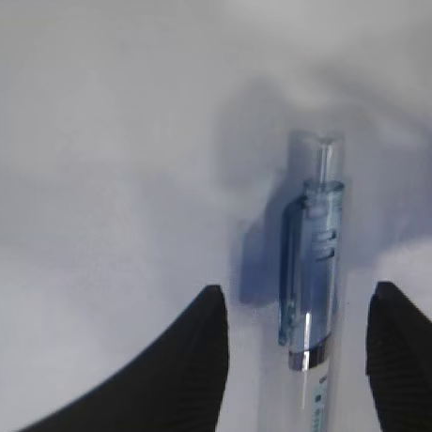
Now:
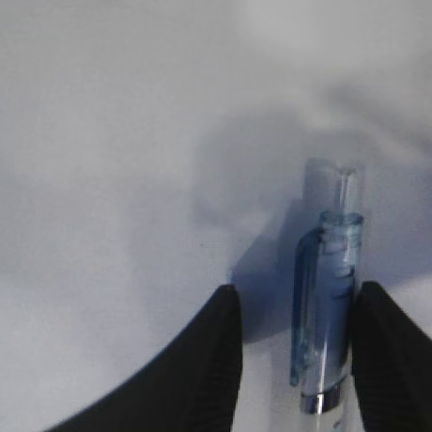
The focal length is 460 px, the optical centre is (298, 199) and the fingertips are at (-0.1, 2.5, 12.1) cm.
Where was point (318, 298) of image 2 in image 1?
[303, 260]
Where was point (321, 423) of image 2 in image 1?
[308, 378]
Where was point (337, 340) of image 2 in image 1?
[321, 299]
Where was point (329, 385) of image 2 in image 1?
[314, 342]
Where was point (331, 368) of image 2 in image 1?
[315, 326]
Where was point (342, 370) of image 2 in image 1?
[326, 327]
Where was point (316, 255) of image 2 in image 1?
[301, 221]
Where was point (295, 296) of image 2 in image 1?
[282, 261]
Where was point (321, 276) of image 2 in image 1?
[305, 240]
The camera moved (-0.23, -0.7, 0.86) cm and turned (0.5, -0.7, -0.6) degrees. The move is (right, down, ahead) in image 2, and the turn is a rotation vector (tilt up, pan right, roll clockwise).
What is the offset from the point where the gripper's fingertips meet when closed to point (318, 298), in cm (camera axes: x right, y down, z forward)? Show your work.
Match in image 1: (303, 260)
Lens distortion: small
Corrected for the turn = (303, 260) rotated by (-0.5, 0.7, 0.6) degrees = (308, 264)
Parallax in y = 264 - 298 = -34 px
Pixels from centre = 264 - 199 = 65 px
Depth = (focal length * move down - pixels from centre * move ahead) / parallax = (460 * (-0.7) - 65 * 0.86) / (-34) = (-322 - 55.9) / (-34) = -377.9 / (-34) = 11.1 cm
Right of the camera = (x - centre x) * depth / focal length = (318 - 298) * 11.1 / 460 = 0.5 cm
Down from the camera = (y - centre y) * depth / focal length = (298 - 199) * 11.1 / 460 = 2.4 cm
From the fingertips = (right, down, depth) - fingertips = (0.5, 2.4, 11.1) - (-0.1, 2.5, 12.1) = (0.6, -0.1, -1.0) cm
Would the fingertips close on that exact spot? yes
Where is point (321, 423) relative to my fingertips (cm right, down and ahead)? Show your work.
Match in image 1: (308, 378)
Lens distortion: small
Corrected for the turn = (308, 378) rotated by (-0.5, 0.7, 0.6) degrees = (312, 383)
Parallax in y = 383 - 423 = -40 px
Pixels from centre = 383 - 199 = 184 px
Depth = (focal length * move down - pixels from centre * move ahead) / parallax = (460 * (-0.7) - 184 * 0.86) / (-40) = (-322 - 158.24) / (-40) = -480.24 / (-40) = 12.0 cm
Right of the camera = (x - centre x) * depth / focal length = (321 - 298) * 12.0 / 460 = 0.6 cm
Down from the camera = (y - centre y) * depth / focal length = (423 - 199) * 12.0 / 460 = 5.8 cm
From the fingertips = (right, down, depth) - fingertips = (0.6, 5.8, 12.0) - (-0.1, 2.5, 12.1) = (0.7, 3.3, -0.1) cm
Would the fingertips close on that exact spot? no
